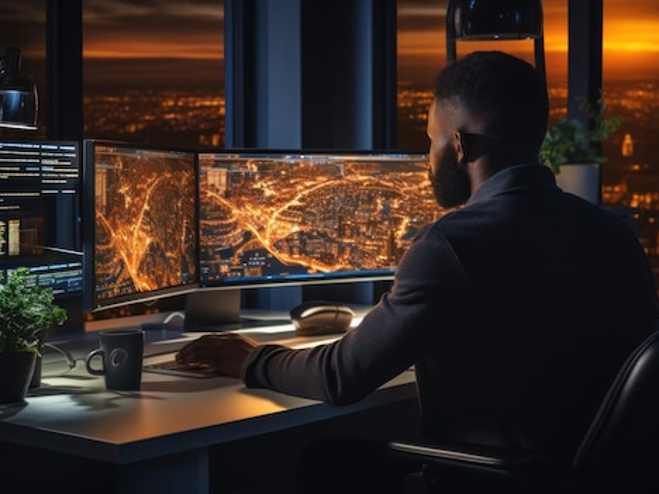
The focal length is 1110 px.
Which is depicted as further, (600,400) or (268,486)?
(268,486)

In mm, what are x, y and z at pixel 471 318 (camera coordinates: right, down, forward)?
(231, 117, 1815)

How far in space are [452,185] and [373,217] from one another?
3.89 feet

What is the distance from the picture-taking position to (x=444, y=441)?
186 centimetres

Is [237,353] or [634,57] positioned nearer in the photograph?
[237,353]

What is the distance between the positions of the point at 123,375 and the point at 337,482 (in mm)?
481

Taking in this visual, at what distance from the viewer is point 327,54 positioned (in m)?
3.79

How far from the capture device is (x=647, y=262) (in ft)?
6.62

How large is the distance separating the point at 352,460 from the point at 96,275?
0.71 metres

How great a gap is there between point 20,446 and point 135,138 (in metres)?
2.03

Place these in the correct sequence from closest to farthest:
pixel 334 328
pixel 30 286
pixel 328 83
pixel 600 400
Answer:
pixel 600 400 < pixel 30 286 < pixel 334 328 < pixel 328 83

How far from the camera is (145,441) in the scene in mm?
1792

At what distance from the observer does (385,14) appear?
12.7 feet

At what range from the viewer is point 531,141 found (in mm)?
1990

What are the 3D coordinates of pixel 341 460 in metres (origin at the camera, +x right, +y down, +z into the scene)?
(0.02, 0.41, 2.13)

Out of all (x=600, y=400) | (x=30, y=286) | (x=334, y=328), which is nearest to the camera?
(x=600, y=400)

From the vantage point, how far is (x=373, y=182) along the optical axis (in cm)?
322

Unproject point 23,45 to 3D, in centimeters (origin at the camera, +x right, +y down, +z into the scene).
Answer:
(-93, -61, 339)

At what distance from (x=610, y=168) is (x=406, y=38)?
2.78ft

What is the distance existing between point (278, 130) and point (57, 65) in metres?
0.85

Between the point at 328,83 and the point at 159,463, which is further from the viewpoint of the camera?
the point at 328,83

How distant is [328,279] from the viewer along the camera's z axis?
10.4 feet

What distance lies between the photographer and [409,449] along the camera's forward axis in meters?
1.86
